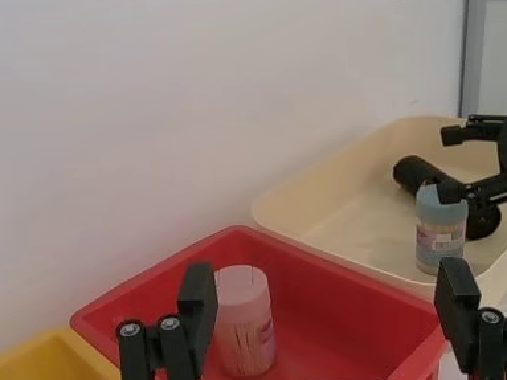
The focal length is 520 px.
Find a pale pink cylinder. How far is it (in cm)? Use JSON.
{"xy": [245, 338], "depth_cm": 40.6}
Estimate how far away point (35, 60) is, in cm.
36.9
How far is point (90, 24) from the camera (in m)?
0.39
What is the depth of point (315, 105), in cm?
63.7
